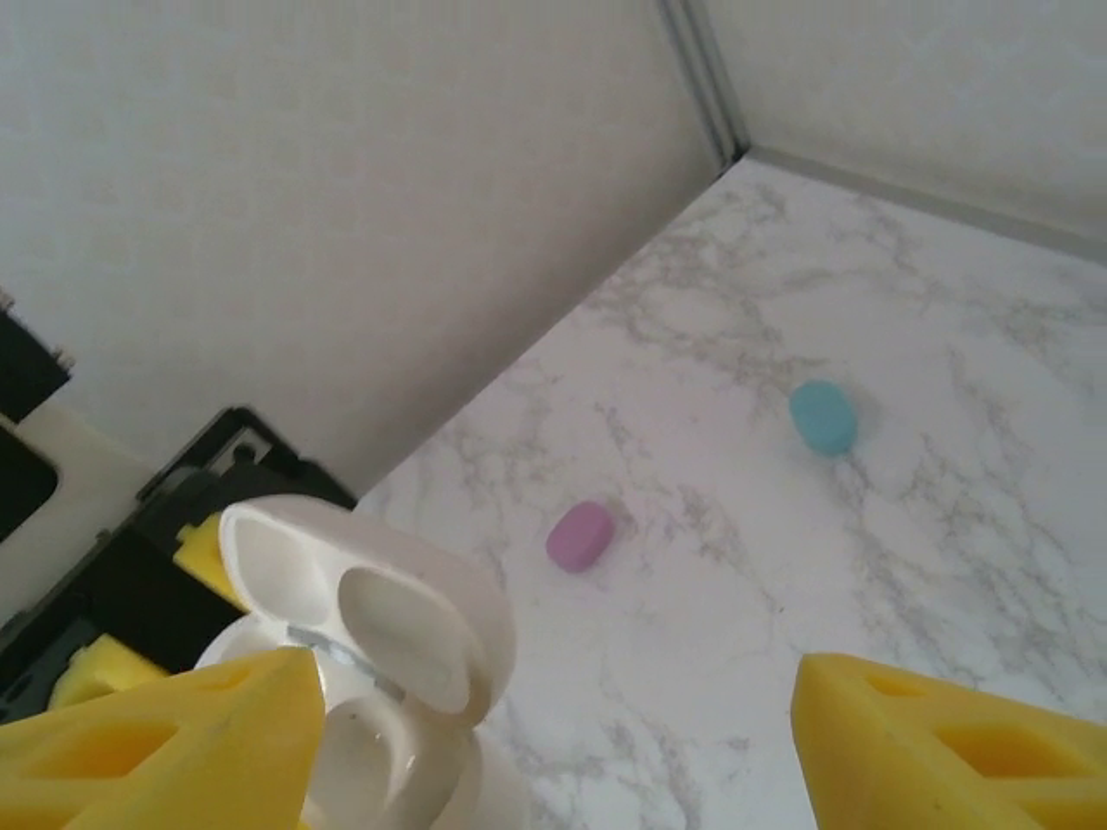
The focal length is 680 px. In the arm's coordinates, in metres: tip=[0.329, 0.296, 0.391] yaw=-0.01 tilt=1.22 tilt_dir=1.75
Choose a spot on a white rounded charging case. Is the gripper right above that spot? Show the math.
White rounded charging case: at (409, 630)
Going straight down, the gripper lands at: (556, 679)
Error right in the image ≈ -0.015 m
Error up in the image ≈ 0.004 m
Image right, in the arm's axes = (cos(yaw), sin(yaw)) = (cos(-0.01), sin(-0.01)) = (1.000, -0.010)
Image up, in the arm's axes = (-sin(yaw), cos(yaw)) = (0.010, 1.000)
Move = error right · image right + error up · image up = -0.015 · (1.000, -0.010) + 0.004 · (0.010, 1.000) = (-0.015, 0.004) m
New position = tip + move = (0.329, 0.296) + (-0.015, 0.004) = (0.314, 0.300) m
Length of the move = √((-0.015)² + 0.004²) = 0.016 m
Lined up (within 0.02 m)? 0.016 < 0.02, so yes
